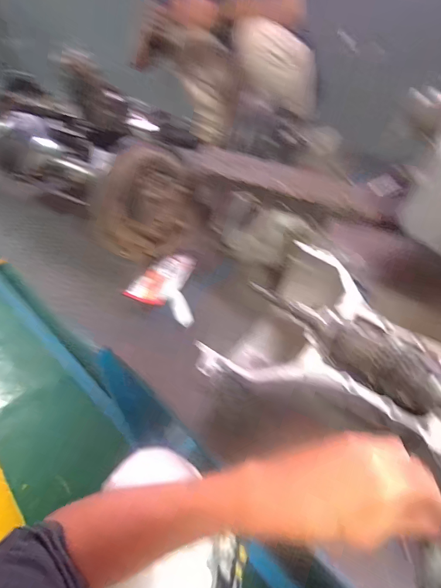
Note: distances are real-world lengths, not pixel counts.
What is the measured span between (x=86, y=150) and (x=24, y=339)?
1.07 meters

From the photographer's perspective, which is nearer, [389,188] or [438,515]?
[438,515]

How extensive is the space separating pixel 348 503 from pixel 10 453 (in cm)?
144.2

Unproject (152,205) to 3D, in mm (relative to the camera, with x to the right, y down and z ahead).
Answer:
(-147, -191, 797)

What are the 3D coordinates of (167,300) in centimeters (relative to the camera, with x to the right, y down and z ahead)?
(-10.8, 1.2, 75.9)

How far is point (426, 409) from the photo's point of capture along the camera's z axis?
1.440 ft

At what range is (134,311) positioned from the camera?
761 millimetres

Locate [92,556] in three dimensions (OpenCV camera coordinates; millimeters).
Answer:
(-121, 248, 356)

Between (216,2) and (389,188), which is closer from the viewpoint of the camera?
(389,188)

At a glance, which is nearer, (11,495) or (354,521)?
(354,521)

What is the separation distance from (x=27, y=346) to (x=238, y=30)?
1.67m

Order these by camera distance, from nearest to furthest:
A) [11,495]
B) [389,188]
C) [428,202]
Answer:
1. [428,202]
2. [389,188]
3. [11,495]

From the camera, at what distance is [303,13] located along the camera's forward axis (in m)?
1.10

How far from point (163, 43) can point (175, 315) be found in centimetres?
96.5

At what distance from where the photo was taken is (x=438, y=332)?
29.81 inches

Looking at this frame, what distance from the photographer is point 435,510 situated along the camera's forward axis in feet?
1.01

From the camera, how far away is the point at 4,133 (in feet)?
4.55

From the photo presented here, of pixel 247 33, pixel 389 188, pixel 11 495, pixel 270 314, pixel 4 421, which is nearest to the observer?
pixel 270 314

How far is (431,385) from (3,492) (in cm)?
143.3

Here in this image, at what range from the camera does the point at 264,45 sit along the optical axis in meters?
1.05

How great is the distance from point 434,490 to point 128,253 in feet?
2.37

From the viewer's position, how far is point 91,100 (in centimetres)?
135.6

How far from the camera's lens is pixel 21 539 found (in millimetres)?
345
